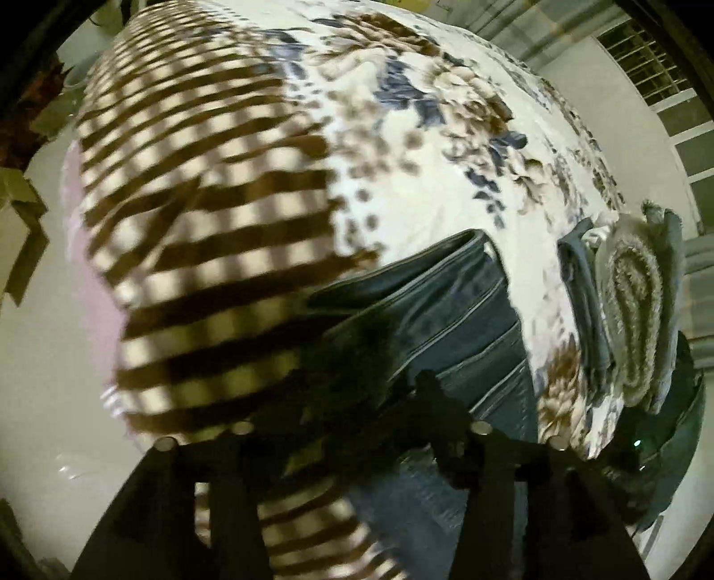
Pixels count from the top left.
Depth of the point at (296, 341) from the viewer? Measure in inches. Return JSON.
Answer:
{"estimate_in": 6}
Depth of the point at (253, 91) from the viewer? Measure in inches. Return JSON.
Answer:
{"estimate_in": 6}
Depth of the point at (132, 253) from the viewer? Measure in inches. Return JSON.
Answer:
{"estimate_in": 5}
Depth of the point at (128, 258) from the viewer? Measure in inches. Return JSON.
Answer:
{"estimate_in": 5}
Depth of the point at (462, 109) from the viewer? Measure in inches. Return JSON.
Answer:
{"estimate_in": 10}
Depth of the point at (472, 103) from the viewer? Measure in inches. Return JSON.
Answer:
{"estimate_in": 11}
